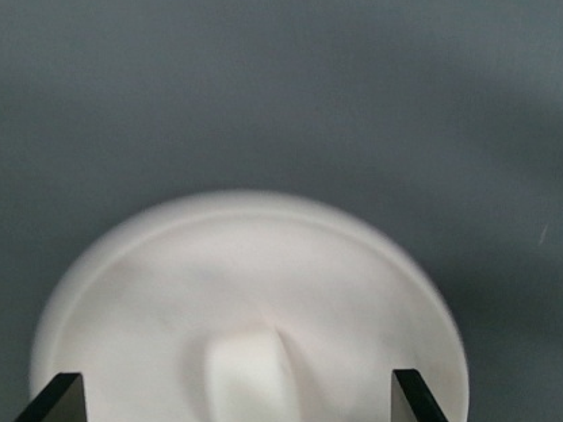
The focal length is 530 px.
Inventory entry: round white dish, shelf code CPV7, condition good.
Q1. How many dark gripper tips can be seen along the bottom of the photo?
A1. Two gripper tips

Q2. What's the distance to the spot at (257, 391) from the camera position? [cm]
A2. about 26.9 centimeters

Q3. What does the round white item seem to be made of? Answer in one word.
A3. Plastic

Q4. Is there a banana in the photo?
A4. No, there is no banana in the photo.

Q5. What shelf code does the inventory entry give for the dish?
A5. Shelf code CPV7

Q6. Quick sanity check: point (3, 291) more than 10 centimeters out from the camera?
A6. yes

